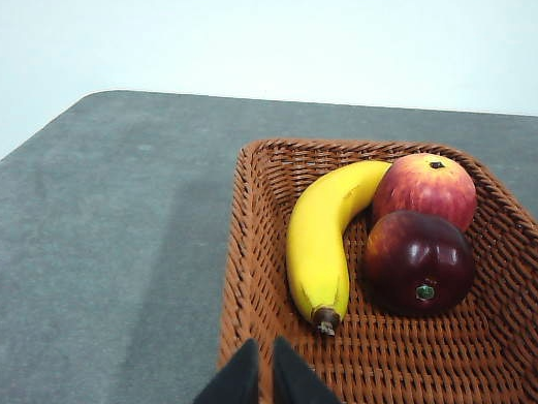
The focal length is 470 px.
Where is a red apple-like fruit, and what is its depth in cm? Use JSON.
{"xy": [426, 186], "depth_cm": 31.2}
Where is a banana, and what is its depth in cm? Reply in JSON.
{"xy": [322, 244], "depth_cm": 28.6}
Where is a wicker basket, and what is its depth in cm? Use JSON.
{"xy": [403, 387], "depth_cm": 24.8}
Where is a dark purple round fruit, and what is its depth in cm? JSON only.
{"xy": [419, 260], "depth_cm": 26.6}
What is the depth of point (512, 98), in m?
0.694
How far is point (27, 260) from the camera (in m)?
0.335
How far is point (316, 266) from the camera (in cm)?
27.0
